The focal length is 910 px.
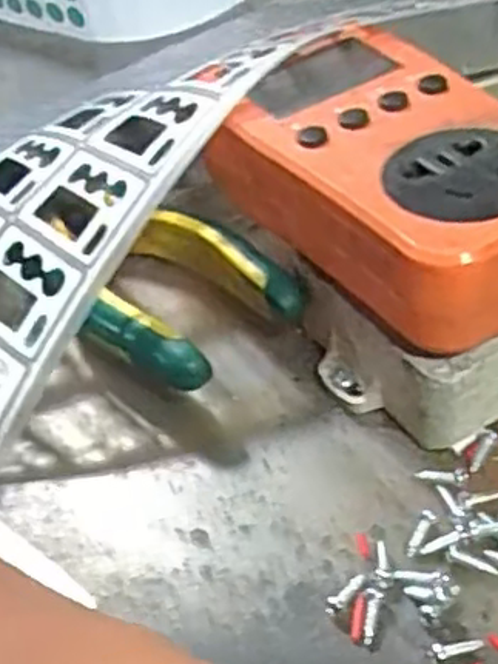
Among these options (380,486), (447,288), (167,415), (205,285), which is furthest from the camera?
(205,285)

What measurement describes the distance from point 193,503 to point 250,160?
0.326ft

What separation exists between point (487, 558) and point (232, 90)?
0.491ft

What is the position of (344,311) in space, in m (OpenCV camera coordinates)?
(0.028, -0.006, 0.263)

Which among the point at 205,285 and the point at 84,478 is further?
the point at 205,285

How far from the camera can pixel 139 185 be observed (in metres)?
0.27

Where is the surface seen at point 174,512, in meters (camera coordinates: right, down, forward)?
(-0.021, 0.050, 0.249)

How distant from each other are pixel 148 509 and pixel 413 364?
0.275ft

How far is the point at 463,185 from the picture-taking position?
226 mm

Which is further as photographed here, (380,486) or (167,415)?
(167,415)

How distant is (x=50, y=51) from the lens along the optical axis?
0.47 metres

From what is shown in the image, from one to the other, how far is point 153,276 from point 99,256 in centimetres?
6.1

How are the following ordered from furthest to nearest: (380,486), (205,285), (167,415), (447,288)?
(205,285) > (167,415) > (380,486) > (447,288)

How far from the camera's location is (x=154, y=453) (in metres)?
0.27

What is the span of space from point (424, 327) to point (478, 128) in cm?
5.9

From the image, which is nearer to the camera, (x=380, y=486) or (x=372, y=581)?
(x=372, y=581)

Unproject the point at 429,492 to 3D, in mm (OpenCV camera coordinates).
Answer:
(49, 44, 242)

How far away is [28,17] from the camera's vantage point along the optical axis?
0.47 metres

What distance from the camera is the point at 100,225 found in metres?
0.27

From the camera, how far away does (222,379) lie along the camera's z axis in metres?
0.28

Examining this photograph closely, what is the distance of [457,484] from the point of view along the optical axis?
9.47 inches

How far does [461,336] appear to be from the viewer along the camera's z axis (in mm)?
224

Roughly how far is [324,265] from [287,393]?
0.144ft
